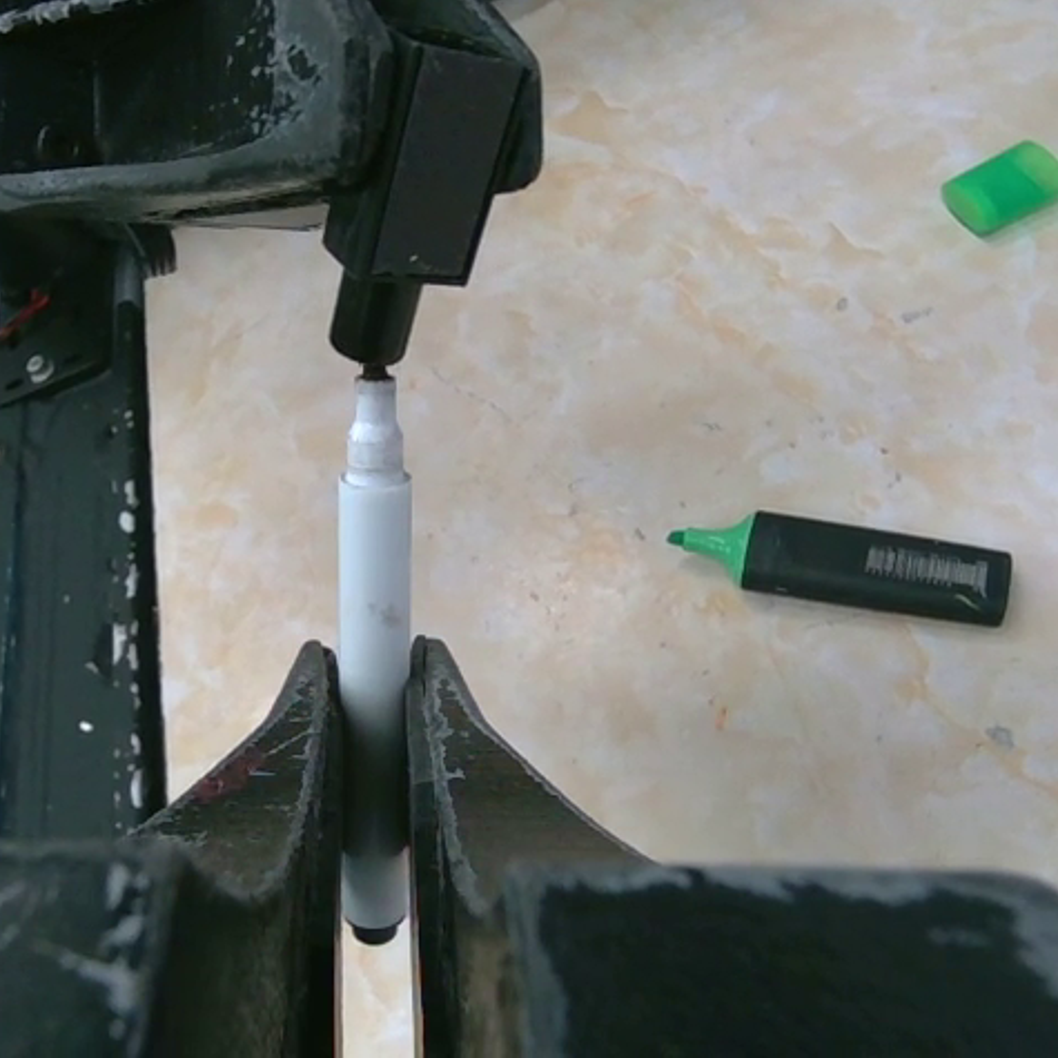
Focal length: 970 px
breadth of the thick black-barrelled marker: 2.4cm
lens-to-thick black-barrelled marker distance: 29.8cm
